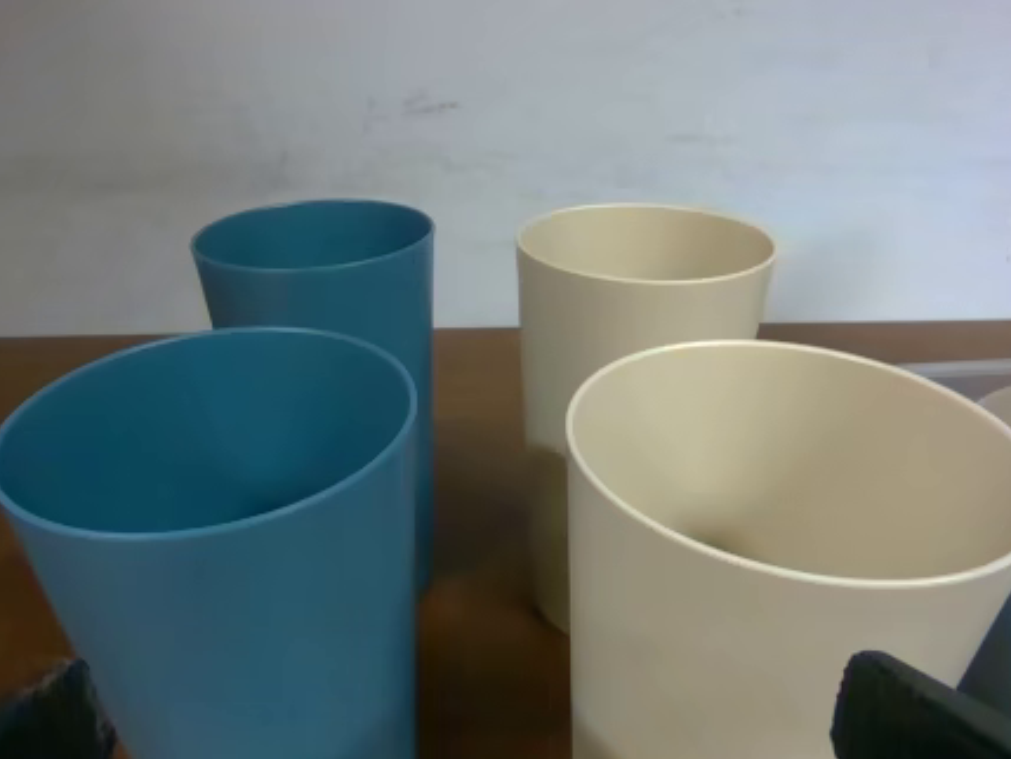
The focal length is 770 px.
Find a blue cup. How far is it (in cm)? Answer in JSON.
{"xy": [201, 467], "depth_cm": 20.9}
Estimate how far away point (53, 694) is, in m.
0.08
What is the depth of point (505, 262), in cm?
60.3
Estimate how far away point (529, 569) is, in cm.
37.0
